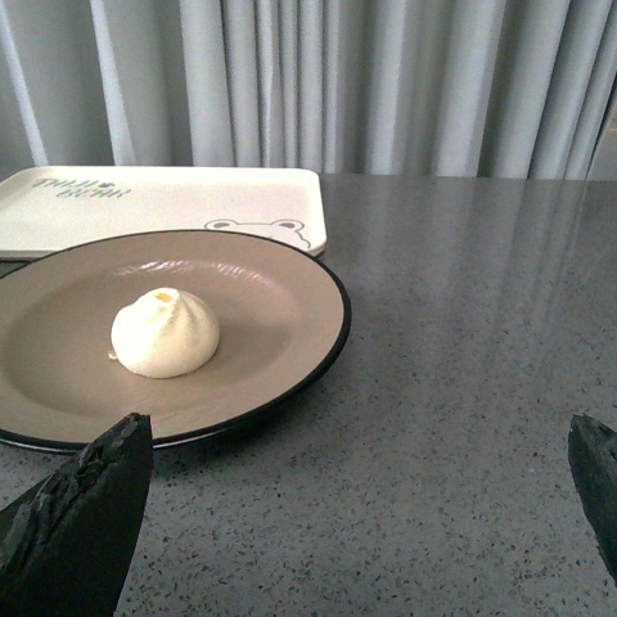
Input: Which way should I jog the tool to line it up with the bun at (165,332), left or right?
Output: left
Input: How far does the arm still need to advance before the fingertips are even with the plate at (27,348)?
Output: 16.3 cm
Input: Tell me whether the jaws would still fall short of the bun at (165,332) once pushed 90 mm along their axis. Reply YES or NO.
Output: YES
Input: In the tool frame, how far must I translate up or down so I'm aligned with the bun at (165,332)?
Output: down 7.1 cm
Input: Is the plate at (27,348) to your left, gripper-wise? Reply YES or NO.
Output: YES
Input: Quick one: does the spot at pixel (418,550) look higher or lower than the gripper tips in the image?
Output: lower
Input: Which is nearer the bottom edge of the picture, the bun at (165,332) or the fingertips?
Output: the fingertips
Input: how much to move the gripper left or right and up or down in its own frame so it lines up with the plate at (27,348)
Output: left 16.7 cm and down 9.1 cm
